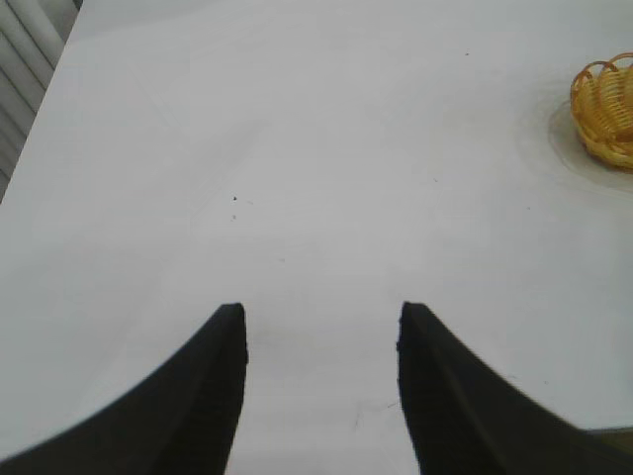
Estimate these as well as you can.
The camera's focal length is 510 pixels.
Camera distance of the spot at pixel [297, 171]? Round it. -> about 44 cm
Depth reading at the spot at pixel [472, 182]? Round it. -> about 43 cm
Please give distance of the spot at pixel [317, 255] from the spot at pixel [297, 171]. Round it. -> about 9 cm
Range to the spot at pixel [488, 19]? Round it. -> about 56 cm
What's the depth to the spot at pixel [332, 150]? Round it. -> about 46 cm
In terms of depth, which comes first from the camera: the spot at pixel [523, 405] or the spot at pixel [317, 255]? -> the spot at pixel [523, 405]
